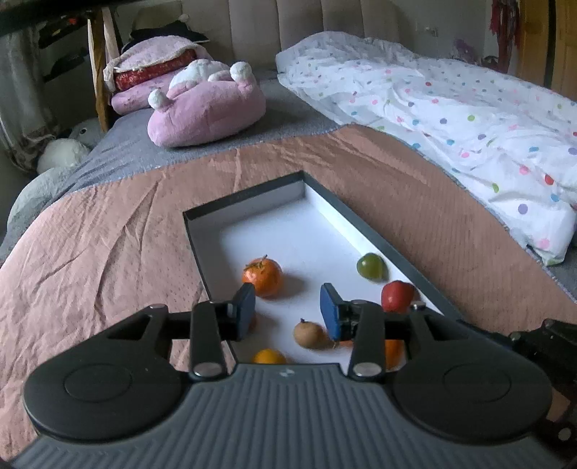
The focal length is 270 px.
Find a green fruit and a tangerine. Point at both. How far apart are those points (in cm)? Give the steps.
Green fruit: pixel (369, 266), depth ~ 26.5 cm
Tangerine: pixel (262, 277), depth ~ 25.1 cm
Gap in the image plane ~ 10.8 cm
Depth gap = 26.5 - 25.1 = 1.4 cm
Straight-line distance = sqrt(gap in the image plane**2 + depth gap**2) = sqrt(10.8**2 + 1.4**2) = 10.9 cm
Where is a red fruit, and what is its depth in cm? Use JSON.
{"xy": [397, 296], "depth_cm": 22.5}
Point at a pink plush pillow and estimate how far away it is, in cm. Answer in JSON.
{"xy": [207, 108], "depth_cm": 52.6}
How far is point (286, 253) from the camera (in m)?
0.313
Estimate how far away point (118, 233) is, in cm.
35.3
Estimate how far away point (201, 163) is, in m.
0.493
